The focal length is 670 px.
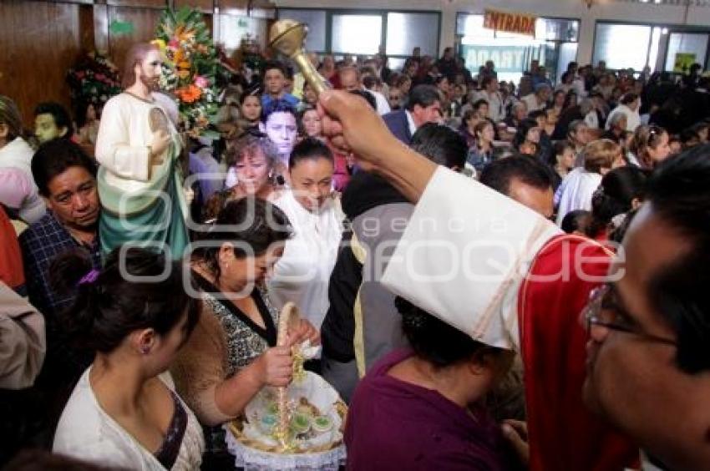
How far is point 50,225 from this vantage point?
233 cm

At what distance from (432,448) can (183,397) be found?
868mm

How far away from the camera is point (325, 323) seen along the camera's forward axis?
2.26 meters

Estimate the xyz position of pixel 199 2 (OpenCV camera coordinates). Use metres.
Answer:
(-1.79, -2.68, 7.72)

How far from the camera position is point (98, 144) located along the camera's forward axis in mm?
3332

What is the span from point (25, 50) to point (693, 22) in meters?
14.2

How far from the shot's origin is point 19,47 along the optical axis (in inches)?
177

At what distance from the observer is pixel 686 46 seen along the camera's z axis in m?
14.8

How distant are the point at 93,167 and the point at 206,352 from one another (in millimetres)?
1174

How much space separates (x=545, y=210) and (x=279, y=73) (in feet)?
13.0

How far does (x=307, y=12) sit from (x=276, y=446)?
44.3 ft

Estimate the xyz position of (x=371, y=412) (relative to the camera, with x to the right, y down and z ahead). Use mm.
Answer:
(31, 335, 1274)

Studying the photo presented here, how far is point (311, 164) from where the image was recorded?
3117 millimetres

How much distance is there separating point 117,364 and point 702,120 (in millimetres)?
7155

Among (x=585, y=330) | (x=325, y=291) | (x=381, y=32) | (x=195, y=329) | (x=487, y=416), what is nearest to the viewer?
(x=585, y=330)

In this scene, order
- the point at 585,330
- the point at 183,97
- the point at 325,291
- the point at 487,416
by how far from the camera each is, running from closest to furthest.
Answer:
1. the point at 585,330
2. the point at 487,416
3. the point at 325,291
4. the point at 183,97

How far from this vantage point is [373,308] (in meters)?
1.88

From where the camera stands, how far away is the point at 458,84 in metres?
10.0

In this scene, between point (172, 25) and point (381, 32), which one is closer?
point (172, 25)

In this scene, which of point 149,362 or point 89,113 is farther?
point 89,113

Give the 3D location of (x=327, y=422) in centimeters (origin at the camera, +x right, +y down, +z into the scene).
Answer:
(-8, 52, 189)

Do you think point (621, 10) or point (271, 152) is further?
point (621, 10)

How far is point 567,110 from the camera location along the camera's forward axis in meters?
8.00
